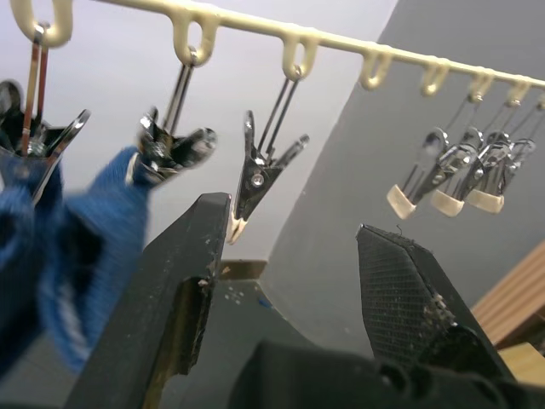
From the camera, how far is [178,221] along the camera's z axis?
0.080 m

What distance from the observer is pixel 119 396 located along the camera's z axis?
4.4cm

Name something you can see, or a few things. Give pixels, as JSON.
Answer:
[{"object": "blue socks", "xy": [59, 230]}]

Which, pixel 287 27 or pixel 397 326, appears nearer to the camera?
pixel 397 326

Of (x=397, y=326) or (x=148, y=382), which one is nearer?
(x=148, y=382)

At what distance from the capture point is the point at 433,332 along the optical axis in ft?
0.212

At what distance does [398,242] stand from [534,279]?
43.2 cm

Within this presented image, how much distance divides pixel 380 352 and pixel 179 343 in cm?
4.6

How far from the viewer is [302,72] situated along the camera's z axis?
6.69 inches

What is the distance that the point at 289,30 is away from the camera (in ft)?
0.502

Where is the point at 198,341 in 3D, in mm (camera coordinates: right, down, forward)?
(-15, 30, 71)

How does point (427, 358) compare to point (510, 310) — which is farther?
point (510, 310)

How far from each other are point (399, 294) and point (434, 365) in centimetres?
1.7

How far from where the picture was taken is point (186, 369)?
6.9cm

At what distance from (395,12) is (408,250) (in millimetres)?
942

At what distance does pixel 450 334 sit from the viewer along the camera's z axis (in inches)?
2.45

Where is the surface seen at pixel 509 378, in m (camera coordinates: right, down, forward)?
(0.042, 0.030, 0.056)

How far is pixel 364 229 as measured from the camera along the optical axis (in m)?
0.102
